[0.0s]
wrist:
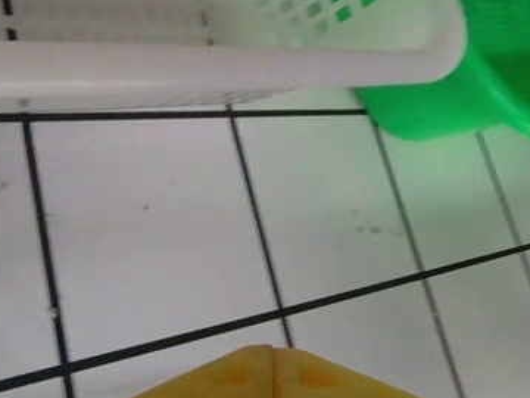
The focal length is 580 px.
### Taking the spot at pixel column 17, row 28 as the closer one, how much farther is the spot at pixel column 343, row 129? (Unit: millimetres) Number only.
92

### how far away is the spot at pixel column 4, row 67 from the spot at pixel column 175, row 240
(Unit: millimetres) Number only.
138

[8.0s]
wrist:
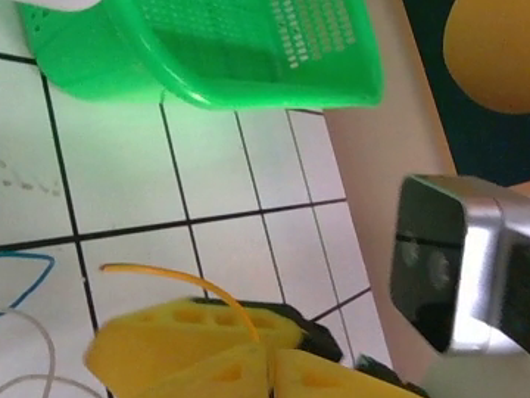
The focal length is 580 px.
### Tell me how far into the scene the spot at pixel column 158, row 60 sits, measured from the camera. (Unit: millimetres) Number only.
249

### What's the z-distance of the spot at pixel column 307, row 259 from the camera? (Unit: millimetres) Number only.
532

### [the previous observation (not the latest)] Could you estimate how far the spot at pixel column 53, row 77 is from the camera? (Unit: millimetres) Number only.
132

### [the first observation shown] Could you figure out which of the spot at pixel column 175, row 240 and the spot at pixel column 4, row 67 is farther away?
spot at pixel column 175, row 240

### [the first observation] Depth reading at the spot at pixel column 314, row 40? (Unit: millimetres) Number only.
275

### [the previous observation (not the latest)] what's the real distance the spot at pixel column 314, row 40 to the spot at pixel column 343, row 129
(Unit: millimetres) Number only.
71

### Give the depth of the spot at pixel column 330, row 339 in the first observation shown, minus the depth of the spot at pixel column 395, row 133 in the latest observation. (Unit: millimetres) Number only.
-412

